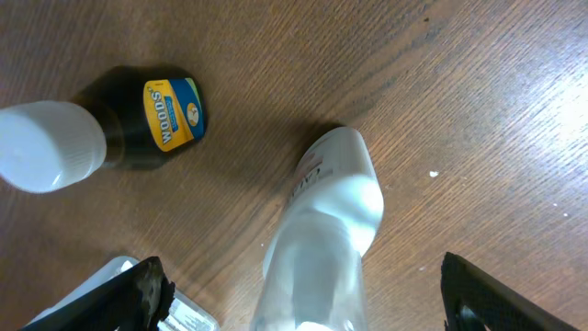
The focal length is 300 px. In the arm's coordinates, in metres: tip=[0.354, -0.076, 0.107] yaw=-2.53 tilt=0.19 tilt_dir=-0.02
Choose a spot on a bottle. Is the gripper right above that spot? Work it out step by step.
Bottle: at (321, 240)
Spot straight below the gripper: (290, 273)
Gap right in the picture ≈ 0.008 m
Gap up in the picture ≈ 0.010 m
Picture right, in the arm's axes = (cos(yaw), sin(yaw)) = (cos(-2.53), sin(-2.53)) = (-0.819, -0.574)
Picture up, in the arm's axes = (-sin(yaw), cos(yaw)) = (0.574, -0.819)
Move = gap right × picture right + gap up × picture up = 0.008 × (-0.819, -0.574) + 0.010 × (0.574, -0.819) = (-0.001, -0.013) m
New position = tip + move = (0.354, -0.076) + (-0.001, -0.013) = (0.353, -0.089) m
Distance to move = √((-0.001)² + (-0.013)²) = 0.013 m
Lined up (within 0.02 m)? 0.013 < 0.02, so yes
